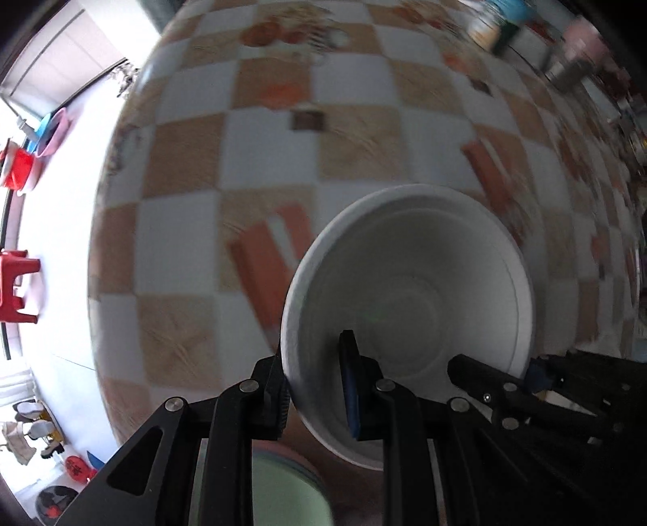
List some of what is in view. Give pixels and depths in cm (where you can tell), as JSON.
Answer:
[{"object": "red stool", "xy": [6, 287]}, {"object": "white bowl", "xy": [409, 291], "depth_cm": 14.0}, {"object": "checkered table", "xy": [263, 134], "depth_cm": 16.4}]

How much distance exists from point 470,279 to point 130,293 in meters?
0.242

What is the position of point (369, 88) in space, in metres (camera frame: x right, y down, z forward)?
(0.043, -0.159, 0.169)

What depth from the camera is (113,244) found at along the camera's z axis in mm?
161

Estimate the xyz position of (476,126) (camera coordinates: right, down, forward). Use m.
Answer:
(0.148, -0.136, 0.169)

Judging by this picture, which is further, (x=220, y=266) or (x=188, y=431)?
(x=220, y=266)

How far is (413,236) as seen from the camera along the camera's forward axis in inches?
4.76

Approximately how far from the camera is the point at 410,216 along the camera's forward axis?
11.1 centimetres

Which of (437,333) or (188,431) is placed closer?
(188,431)

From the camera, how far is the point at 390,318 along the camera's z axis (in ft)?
0.464

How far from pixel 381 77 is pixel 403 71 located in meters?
0.029

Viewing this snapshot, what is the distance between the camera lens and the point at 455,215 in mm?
108

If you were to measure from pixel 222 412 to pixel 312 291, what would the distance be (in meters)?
0.061

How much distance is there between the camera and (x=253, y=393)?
2.97 inches

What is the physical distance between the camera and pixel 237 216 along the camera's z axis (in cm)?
16.3

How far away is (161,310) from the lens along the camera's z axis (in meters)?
0.158

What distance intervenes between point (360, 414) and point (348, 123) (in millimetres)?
188

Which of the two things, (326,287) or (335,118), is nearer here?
(326,287)
